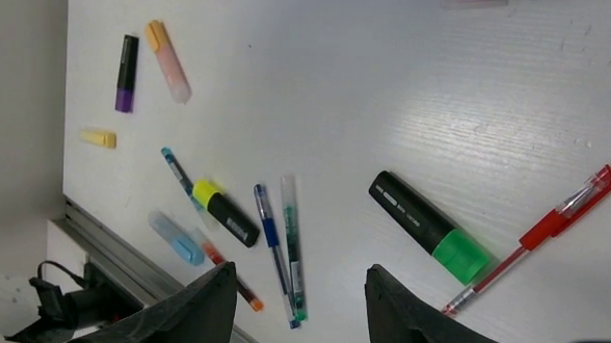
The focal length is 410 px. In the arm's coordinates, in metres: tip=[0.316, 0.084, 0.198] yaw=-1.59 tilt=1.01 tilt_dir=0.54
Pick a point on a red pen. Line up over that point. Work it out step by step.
Red pen: at (534, 236)
Going straight down, the gripper lands at: (474, 233)
Offset right in the picture: about 0.040 m
Offset up in the picture: about 0.002 m
Picture right, in the arm's axes = (cos(yaw), sin(yaw)) = (cos(-1.59), sin(-1.59)) = (-0.019, -1.000)
Picture up, in the arm's axes = (-sin(yaw), cos(yaw)) = (1.000, -0.019)
Move = offset right * picture right + offset up * picture up = 0.040 * (-0.019, -1.000) + 0.002 * (1.000, -0.019) = (0.001, -0.040) m
Target = tip + move = (0.316, 0.084) + (0.001, -0.040) = (0.317, 0.044) m
Length of the move = sqrt(0.001^2 + (-0.040)^2) = 0.040 m
Lined up before moving (within 0.02 m)? 0.040 >= 0.02, so no
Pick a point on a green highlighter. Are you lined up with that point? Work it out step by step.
Green highlighter: at (429, 229)
Going straight down, the gripper lands at: (474, 233)
Offset right in the picture: about -0.027 m
Offset up in the picture: about 0.002 m
Picture right, in the arm's axes = (cos(yaw), sin(yaw)) = (cos(-1.59), sin(-1.59)) = (-0.019, -1.000)
Picture up, in the arm's axes = (-sin(yaw), cos(yaw)) = (1.000, -0.019)
Move = offset right * picture right + offset up * picture up = -0.027 * (-0.019, -1.000) + 0.002 * (1.000, -0.019) = (0.003, 0.027) m
Target = tip + move = (0.316, 0.084) + (0.003, 0.027) = (0.319, 0.111) m
Length of the move = sqrt(0.003^2 + 0.027^2) = 0.027 m
Lined up (within 0.02 m)? 0.027 >= 0.02, so no
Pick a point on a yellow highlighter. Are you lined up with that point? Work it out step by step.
Yellow highlighter: at (223, 210)
Going straight down, the gripper lands at: (474, 233)
Offset right in the picture: about -0.265 m
Offset up in the picture: about 0.008 m
Picture right, in the arm's axes = (cos(yaw), sin(yaw)) = (cos(-1.59), sin(-1.59)) = (-0.019, -1.000)
Picture up, in the arm's axes = (-sin(yaw), cos(yaw)) = (1.000, -0.019)
Move = offset right * picture right + offset up * picture up = -0.265 * (-0.019, -1.000) + 0.008 * (1.000, -0.019) = (0.013, 0.265) m
Target = tip + move = (0.316, 0.084) + (0.013, 0.265) = (0.329, 0.349) m
Length of the move = sqrt(0.013^2 + 0.265^2) = 0.265 m
Lined up (within 0.02 m)? 0.265 >= 0.02, so no
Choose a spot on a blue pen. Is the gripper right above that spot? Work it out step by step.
Blue pen: at (271, 246)
Going straight down, the gripper lands at: (474, 233)
Offset right in the picture: about -0.200 m
Offset up in the picture: about -0.027 m
Picture right, in the arm's axes = (cos(yaw), sin(yaw)) = (cos(-1.59), sin(-1.59)) = (-0.019, -1.000)
Picture up, in the arm's axes = (-sin(yaw), cos(yaw)) = (1.000, -0.019)
Move = offset right * picture right + offset up * picture up = -0.200 * (-0.019, -1.000) + (-0.027) * (1.000, -0.019) = (-0.023, 0.201) m
Target = tip + move = (0.316, 0.084) + (-0.023, 0.201) = (0.293, 0.285) m
Length of the move = sqrt((-0.023)^2 + 0.201^2) = 0.202 m
Lined up (within 0.02 m)? 0.202 >= 0.02, so no
